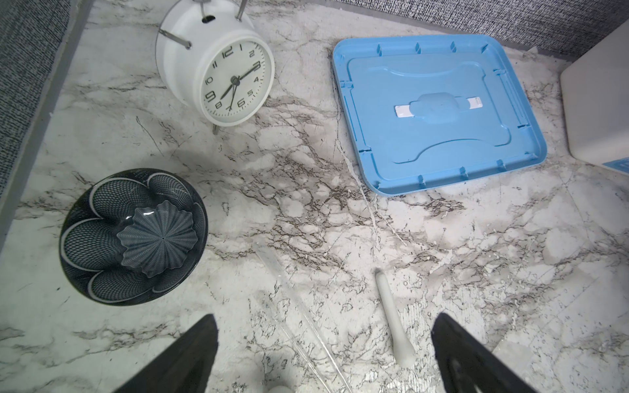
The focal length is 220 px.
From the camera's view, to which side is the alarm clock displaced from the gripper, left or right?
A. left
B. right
A

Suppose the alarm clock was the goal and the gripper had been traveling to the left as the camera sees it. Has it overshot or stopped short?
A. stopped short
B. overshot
A

